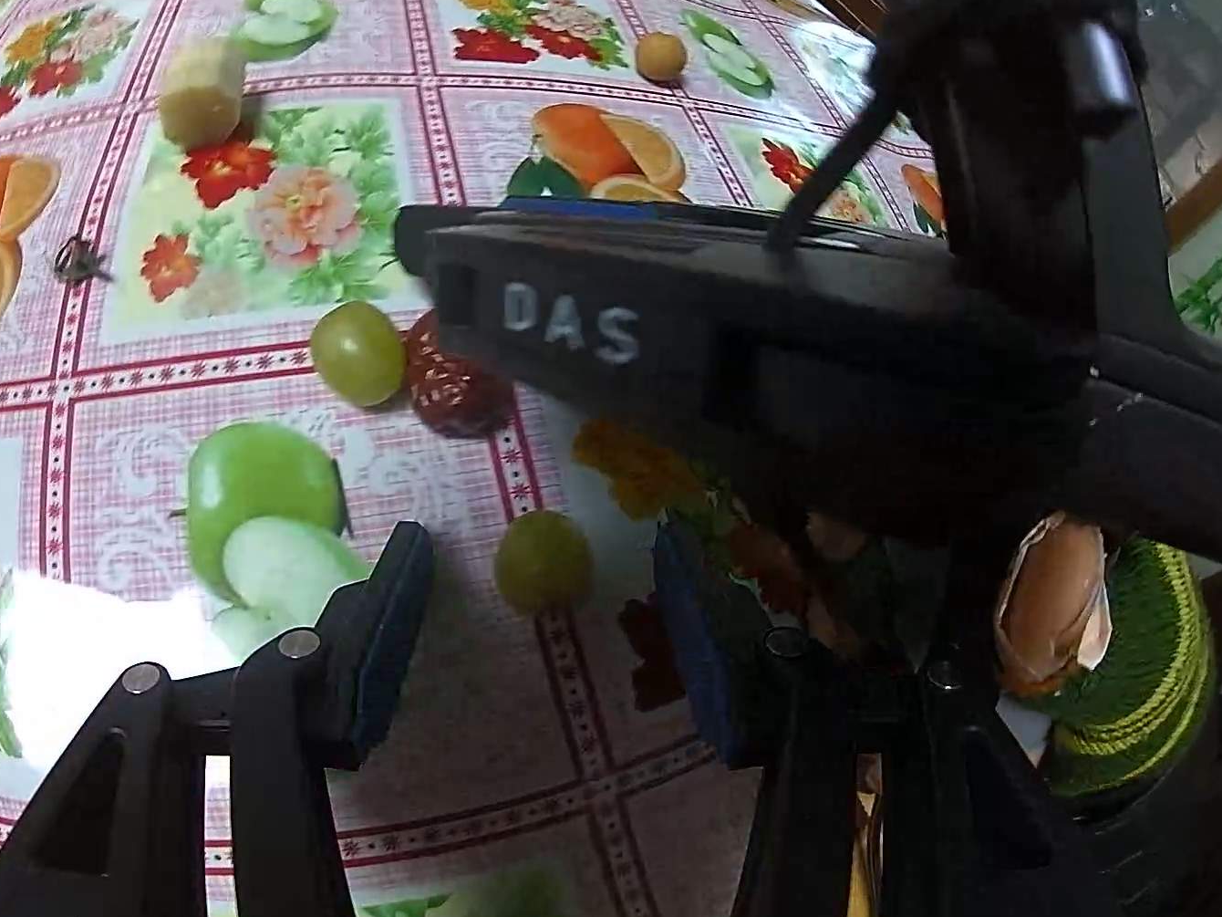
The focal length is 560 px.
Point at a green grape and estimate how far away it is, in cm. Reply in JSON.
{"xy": [359, 357], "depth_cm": 12.5}
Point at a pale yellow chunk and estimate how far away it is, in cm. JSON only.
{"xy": [207, 68], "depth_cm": 13.6}
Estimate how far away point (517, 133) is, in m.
0.196
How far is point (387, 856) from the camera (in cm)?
9.0
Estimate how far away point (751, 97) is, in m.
0.264
